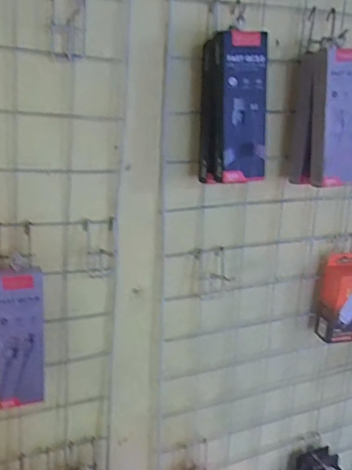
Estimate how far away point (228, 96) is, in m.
0.475
